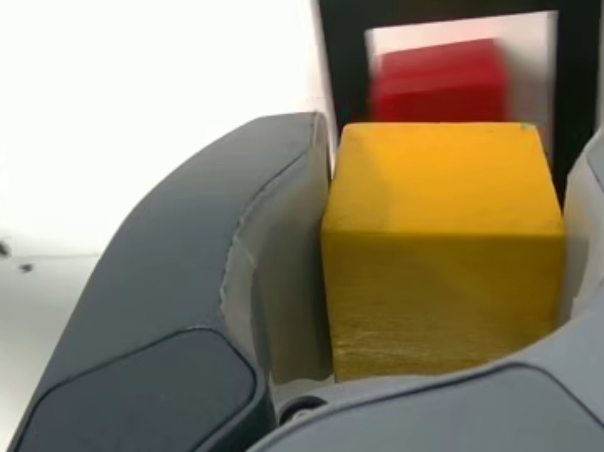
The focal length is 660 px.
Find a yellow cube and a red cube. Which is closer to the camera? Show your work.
Yellow cube: at (479, 275), depth: about 10.4 cm
Red cube: at (454, 82), depth: about 19.4 cm
Comparison: 10.4 < 19.4
Answer: yellow cube
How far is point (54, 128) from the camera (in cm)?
26.5
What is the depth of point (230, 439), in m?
0.07
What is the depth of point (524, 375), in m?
0.06
